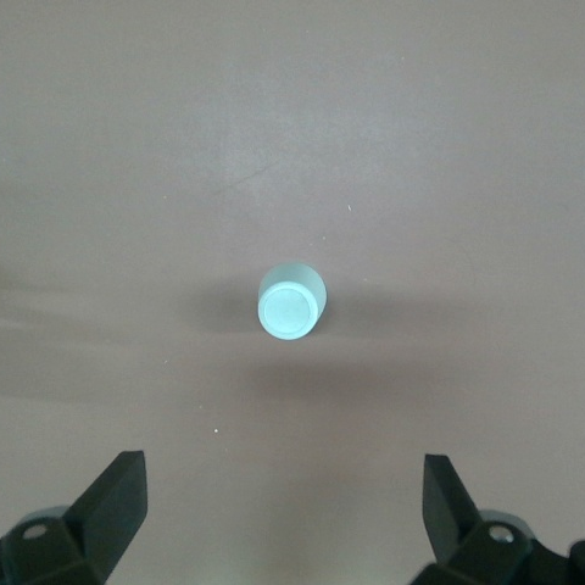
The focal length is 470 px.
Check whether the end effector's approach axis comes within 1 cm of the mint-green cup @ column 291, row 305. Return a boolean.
false
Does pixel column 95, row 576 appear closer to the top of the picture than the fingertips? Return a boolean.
False.
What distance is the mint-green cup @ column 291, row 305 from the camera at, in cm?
Maybe 43.9 cm.
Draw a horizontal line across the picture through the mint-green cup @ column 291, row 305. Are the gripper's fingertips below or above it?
The gripper's fingertips appear below the mint-green cup @ column 291, row 305 in the picture.
